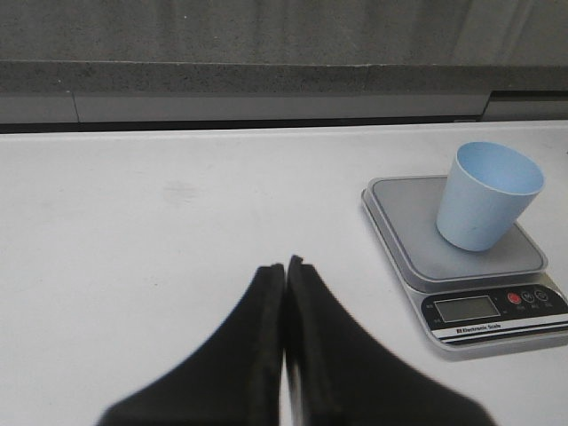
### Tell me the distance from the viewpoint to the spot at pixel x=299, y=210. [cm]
~47.9 cm

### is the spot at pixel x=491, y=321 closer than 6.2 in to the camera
no

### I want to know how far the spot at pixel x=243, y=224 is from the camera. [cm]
~45.5 cm

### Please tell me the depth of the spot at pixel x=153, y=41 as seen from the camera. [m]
~0.545 m

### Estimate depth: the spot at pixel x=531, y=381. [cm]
~35.4 cm

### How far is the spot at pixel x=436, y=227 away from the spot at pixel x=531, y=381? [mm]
~148 mm

